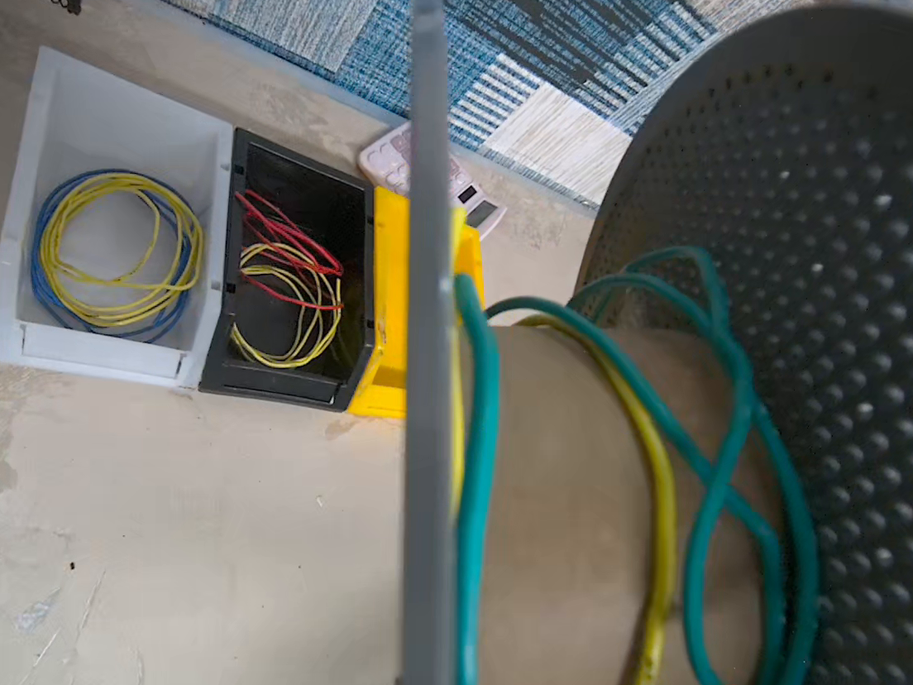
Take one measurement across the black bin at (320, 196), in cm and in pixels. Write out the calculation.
Real size ~ 18.3 cm
Edge pixels: (281, 400), (315, 162)
Apparent size = sqrt((315 - 281)**2 + (400 - 162)**2) = 240 px
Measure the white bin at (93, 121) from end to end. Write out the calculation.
Real size ~ 18.7 cm
Edge pixels: (93, 374), (139, 87)
Apparent size = sqrt((139 - 93)**2 + (374 - 87)**2) = 291 px
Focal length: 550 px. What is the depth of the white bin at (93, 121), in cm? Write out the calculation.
Distance = focal length * real size / apparent size = 550 * 18.7 / 291 = 35.3 cm
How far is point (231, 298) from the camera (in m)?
0.383
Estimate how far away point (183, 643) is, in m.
0.393
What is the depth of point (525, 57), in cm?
60.5
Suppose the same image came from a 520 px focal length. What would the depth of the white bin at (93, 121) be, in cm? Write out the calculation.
Distance = focal length * real size / apparent size = 520 * 18.7 / 291 = 33.4 cm
